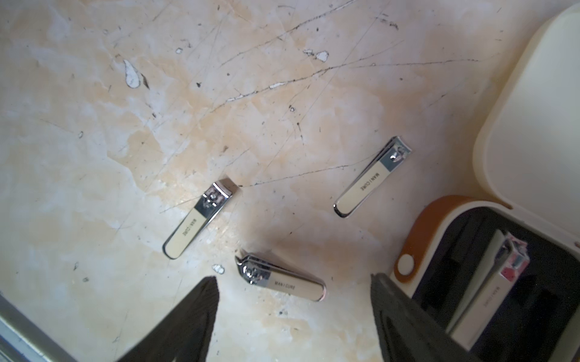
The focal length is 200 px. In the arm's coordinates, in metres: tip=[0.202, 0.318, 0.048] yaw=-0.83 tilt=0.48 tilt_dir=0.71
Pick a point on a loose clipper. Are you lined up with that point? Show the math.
Loose clipper: at (281, 279)
Where the gripper would land: (290, 262)
Offset right in the picture: about -0.006 m
Offset up in the picture: about -0.009 m
Picture right, in the arm's axes = (cos(yaw), sin(yaw)) = (cos(-0.83), sin(-0.83)) = (0.675, -0.738)
Picture up, in the arm's axes = (-sin(yaw), cos(yaw)) = (0.738, 0.675)
Move = offset right * picture right + offset up * picture up = -0.006 * (0.675, -0.738) + (-0.009) * (0.738, 0.675) = (-0.011, -0.002) m
Target = tip + move = (0.202, 0.318) + (-0.011, -0.002) = (0.191, 0.316) m
Distance to move = sqrt((-0.011)^2 + (-0.002)^2) = 0.011 m
Lined up (within 0.02 m)? 0.011 < 0.02, so yes
